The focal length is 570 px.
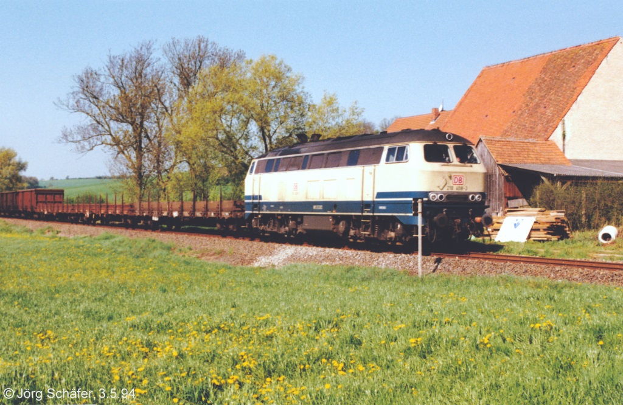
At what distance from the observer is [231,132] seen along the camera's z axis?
1641 inches

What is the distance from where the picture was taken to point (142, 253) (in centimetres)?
2350

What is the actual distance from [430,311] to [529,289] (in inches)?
119

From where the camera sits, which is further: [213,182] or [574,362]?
[213,182]

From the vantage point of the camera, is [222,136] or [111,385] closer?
[111,385]

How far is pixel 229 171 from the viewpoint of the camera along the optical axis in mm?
42906

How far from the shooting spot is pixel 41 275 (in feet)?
53.9

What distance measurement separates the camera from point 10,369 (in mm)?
6516

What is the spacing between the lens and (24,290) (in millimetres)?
13477

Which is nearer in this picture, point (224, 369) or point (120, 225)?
point (224, 369)

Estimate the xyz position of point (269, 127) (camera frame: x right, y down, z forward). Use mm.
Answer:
(-3051, -5421, 41469)

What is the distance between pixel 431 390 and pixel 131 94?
170ft

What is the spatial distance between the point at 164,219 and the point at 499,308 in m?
29.1

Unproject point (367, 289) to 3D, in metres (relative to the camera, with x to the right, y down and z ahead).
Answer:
(1.22, 1.87, 12.42)

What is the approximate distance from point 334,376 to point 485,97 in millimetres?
38070

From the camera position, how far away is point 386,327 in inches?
319

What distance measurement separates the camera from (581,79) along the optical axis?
111 feet

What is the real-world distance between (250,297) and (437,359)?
5.87 m

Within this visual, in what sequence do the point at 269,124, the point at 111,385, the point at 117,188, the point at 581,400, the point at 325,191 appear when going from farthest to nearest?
the point at 117,188
the point at 269,124
the point at 325,191
the point at 111,385
the point at 581,400

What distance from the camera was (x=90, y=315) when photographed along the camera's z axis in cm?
1036

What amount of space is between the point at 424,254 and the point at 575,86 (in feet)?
69.7

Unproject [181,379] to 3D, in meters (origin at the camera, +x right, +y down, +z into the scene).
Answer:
(-1.44, 1.96, 6.37)

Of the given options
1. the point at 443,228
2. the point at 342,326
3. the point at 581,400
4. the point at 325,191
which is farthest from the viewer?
the point at 325,191
